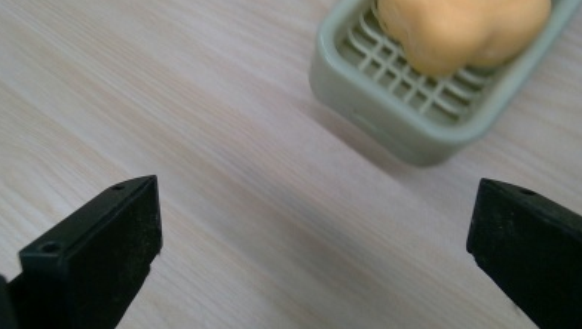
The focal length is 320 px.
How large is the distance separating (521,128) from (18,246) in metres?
0.253

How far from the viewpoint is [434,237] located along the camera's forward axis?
0.151 meters

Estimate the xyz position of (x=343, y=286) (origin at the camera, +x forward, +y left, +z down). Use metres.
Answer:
(0.146, -0.024, 0.055)

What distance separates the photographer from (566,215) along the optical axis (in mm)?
70

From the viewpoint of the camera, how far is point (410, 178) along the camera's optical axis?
15.8 cm

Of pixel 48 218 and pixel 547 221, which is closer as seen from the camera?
pixel 547 221

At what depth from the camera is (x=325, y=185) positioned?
6.17 inches

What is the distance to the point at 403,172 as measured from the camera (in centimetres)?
15.8

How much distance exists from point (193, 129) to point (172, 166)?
2.2cm

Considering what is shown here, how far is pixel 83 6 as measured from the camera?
7.16 inches

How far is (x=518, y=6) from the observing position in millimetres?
124

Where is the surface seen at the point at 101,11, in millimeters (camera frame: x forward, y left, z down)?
(181, 109, -89)

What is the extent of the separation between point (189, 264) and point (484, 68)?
167 mm

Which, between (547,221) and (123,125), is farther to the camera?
(123,125)

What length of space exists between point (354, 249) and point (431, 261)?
3.5 centimetres

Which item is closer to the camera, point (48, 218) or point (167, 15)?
point (48, 218)

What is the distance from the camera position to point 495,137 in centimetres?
16.2

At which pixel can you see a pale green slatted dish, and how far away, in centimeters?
(382,97), 13.2 centimeters
